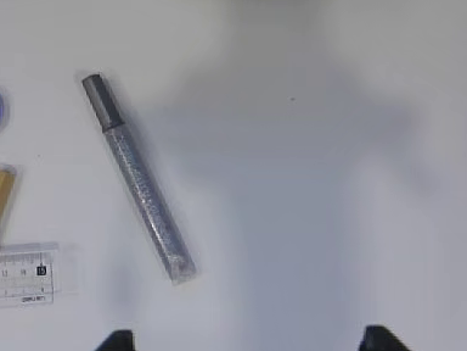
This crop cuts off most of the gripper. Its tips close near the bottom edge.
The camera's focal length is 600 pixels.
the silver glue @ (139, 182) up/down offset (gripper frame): down by 4.9 cm
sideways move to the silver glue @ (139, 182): left by 5.7 cm
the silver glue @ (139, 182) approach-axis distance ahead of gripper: 22.3 cm
